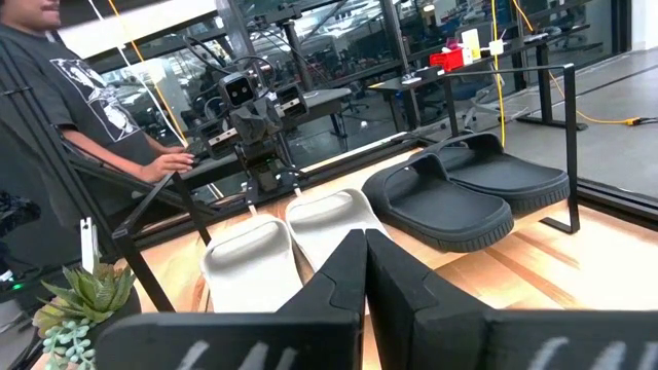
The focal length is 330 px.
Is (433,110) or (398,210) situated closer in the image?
(398,210)

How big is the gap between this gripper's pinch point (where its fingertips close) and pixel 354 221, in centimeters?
26.9

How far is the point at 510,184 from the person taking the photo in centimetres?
34.6

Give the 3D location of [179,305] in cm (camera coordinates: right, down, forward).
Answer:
(-21.7, 16.8, 46.3)

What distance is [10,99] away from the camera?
593mm

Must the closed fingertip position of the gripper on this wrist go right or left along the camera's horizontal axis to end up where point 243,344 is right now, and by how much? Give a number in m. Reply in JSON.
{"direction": "left", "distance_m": 0.020}

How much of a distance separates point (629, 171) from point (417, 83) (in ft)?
4.758

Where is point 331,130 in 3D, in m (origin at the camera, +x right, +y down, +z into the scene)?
(-0.040, -0.649, 3.882)

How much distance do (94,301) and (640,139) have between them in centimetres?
325.1

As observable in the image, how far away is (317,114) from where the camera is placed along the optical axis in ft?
3.784

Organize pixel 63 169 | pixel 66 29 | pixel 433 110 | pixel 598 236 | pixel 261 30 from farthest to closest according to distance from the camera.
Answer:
pixel 433 110
pixel 66 29
pixel 261 30
pixel 63 169
pixel 598 236

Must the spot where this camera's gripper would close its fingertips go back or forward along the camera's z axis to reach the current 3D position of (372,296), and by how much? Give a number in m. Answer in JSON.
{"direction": "back", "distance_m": 0.020}

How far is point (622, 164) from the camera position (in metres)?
2.170

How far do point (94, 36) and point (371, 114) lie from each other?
2.873 m

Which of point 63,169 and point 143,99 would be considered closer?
point 63,169

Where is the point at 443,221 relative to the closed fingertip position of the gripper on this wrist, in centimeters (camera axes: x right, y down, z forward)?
(9.6, 1.6, 21.9)

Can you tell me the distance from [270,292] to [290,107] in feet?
1.117

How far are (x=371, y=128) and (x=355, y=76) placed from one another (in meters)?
0.631

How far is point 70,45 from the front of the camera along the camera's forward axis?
3094 mm

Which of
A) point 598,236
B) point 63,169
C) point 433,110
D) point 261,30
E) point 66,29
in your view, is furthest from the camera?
point 433,110

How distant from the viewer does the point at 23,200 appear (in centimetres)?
73.4

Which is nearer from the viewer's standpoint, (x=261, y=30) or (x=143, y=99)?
(x=261, y=30)

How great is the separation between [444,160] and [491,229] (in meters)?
0.179

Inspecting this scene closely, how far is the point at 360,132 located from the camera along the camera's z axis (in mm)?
3979

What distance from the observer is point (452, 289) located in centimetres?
6.6

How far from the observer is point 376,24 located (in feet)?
11.966

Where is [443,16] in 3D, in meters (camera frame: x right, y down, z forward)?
(1.185, -1.846, 3.621)
